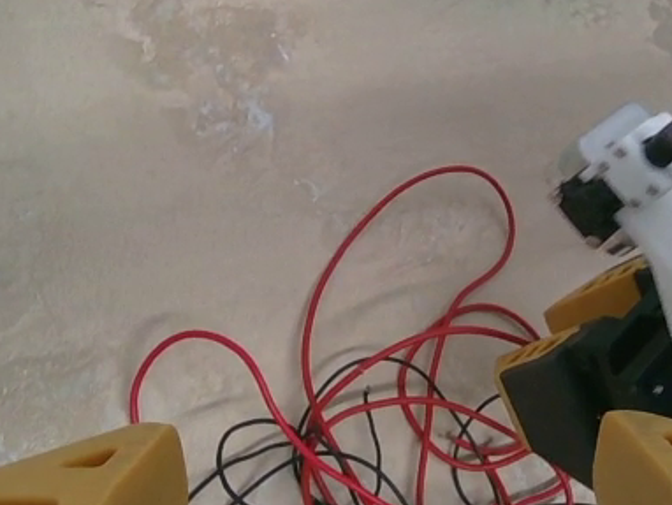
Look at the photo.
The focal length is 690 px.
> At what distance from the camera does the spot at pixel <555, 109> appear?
~423 millimeters.
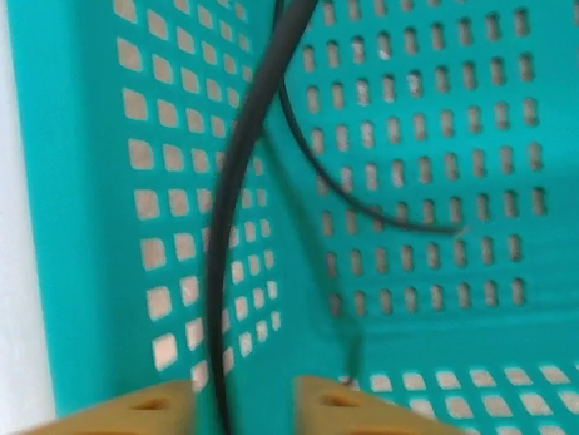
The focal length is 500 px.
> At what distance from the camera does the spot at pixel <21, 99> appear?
~84 millimeters.
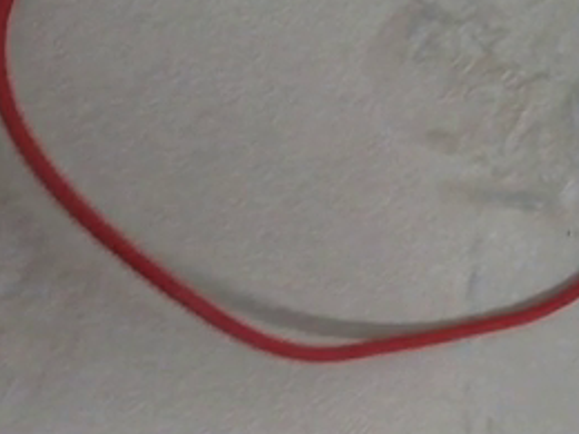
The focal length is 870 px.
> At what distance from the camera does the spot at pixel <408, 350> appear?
~186 millimeters.
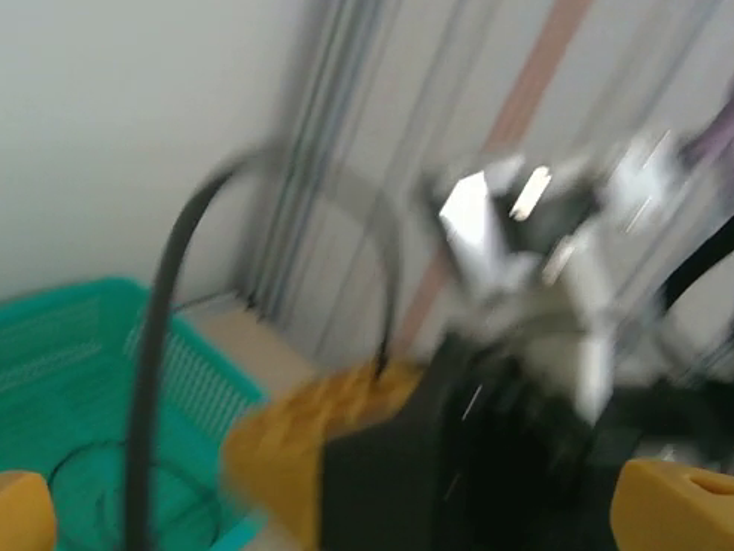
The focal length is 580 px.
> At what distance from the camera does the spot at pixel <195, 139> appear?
~740 millimeters.
